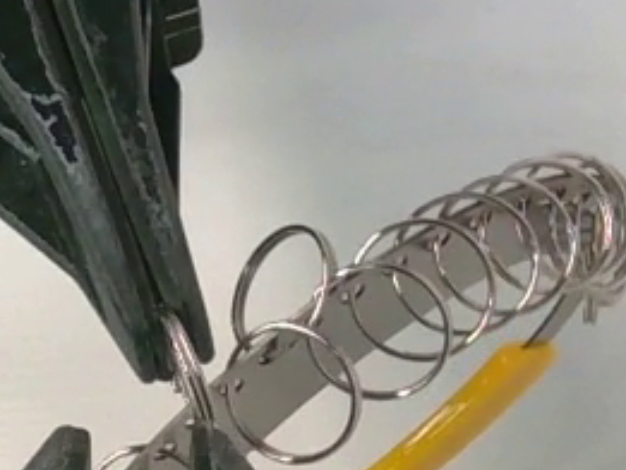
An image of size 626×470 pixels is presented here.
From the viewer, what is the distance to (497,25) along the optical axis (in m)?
0.41

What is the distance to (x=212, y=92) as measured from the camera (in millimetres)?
401

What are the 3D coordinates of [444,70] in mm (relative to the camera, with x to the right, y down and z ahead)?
(46, -59, 397)

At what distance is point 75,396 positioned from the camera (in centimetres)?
31.7

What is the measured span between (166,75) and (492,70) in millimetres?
204

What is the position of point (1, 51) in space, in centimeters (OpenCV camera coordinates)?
(-4.8, -2.8, 15.4)

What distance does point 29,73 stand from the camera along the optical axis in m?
0.15

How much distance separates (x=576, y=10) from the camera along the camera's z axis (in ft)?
1.34

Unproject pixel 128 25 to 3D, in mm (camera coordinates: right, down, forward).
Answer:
(-29, -32, 161)

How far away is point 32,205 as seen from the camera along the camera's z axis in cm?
18.8

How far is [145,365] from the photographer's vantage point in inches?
6.24

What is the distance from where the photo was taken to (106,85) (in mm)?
158

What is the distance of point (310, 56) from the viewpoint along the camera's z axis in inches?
16.07
